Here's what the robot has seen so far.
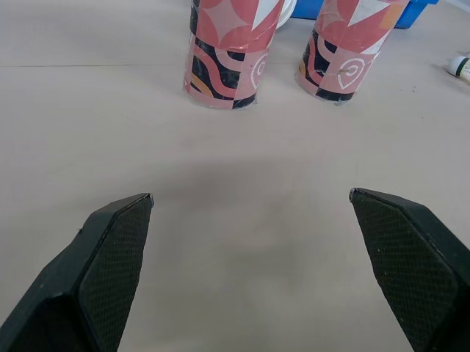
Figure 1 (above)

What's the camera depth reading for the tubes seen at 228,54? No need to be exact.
~21 centimeters
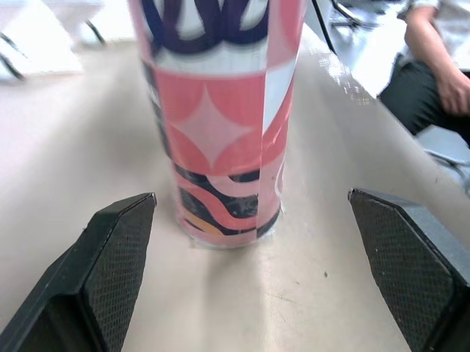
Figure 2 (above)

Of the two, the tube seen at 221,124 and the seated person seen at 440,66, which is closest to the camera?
the tube
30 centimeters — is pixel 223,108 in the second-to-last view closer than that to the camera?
yes
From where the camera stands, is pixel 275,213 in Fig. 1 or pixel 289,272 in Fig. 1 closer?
pixel 289,272 in Fig. 1
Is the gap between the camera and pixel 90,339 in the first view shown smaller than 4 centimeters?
no
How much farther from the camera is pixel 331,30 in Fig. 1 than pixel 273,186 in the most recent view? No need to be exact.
11 centimeters
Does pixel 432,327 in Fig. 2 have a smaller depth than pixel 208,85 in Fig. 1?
yes
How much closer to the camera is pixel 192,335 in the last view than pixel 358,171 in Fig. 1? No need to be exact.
10 centimeters
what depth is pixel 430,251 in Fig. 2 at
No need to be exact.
~6 centimeters
